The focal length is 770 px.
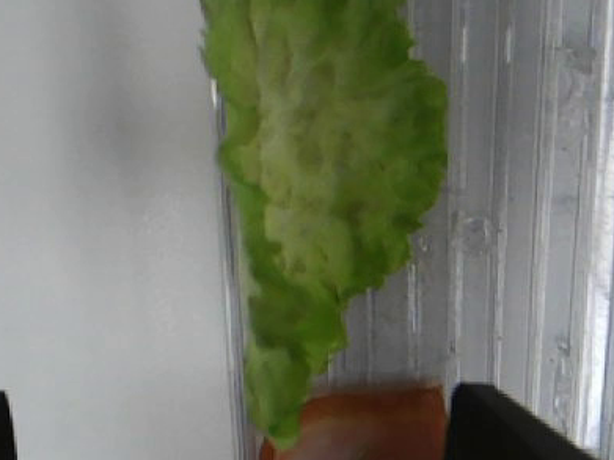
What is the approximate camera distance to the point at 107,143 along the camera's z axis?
0.649 ft

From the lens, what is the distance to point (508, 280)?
0.219 meters

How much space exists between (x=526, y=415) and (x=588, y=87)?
12.2cm

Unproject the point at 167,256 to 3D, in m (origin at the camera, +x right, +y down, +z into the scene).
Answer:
(-0.038, 0.007, 0.208)

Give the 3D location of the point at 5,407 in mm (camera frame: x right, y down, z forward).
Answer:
(-44, 26, 110)

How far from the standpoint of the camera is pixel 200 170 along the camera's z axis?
0.202 meters

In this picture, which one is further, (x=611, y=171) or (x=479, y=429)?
(x=611, y=171)

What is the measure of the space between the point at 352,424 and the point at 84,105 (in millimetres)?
114

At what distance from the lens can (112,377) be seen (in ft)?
0.708

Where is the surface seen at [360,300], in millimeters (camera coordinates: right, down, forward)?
(15, 20, 216)

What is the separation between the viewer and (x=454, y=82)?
203 mm

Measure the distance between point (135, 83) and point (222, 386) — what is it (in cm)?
8.8

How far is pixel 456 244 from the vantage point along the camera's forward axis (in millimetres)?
215

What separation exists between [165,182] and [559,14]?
10.7cm

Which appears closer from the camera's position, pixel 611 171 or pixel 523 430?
pixel 523 430

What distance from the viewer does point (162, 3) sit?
190 mm

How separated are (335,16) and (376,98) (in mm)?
22

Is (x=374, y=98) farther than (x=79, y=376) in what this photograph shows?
No

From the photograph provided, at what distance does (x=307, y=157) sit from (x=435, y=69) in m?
0.043

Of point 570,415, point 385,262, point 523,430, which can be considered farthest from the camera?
point 570,415

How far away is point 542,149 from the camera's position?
0.210m

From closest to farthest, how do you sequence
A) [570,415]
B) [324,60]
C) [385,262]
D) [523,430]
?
1. [523,430]
2. [324,60]
3. [385,262]
4. [570,415]

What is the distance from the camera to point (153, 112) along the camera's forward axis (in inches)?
7.75
